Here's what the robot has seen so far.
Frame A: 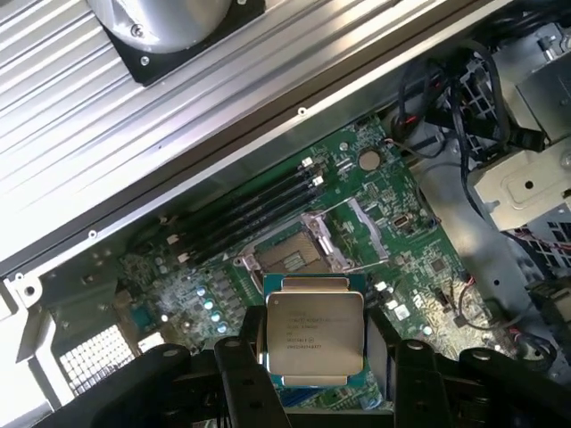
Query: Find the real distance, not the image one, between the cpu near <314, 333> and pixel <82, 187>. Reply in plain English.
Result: About 0.347 m apart.
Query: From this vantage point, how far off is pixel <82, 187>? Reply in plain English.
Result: I'd say 0.380 m.
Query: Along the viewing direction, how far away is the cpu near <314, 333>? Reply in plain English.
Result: Somewhere near 0.135 m.
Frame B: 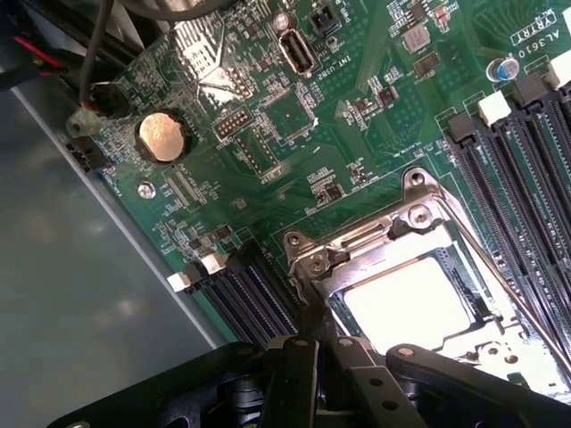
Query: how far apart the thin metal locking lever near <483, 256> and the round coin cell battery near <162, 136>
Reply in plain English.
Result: About 0.135 m apart.
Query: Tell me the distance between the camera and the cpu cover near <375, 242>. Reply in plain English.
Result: Close to 0.140 m.
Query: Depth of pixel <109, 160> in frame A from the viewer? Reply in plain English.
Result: I'd estimate 0.378 m.
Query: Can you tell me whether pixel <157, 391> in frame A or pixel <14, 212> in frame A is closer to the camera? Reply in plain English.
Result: Should be pixel <157, 391> in frame A.
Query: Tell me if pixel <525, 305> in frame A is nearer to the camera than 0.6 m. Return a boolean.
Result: true
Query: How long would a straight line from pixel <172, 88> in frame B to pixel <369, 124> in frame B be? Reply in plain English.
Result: The distance is about 0.078 m.
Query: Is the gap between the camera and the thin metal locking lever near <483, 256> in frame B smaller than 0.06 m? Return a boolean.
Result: false
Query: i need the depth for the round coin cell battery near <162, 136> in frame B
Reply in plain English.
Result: Maybe 0.141 m.
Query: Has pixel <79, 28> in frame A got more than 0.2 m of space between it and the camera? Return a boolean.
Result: true
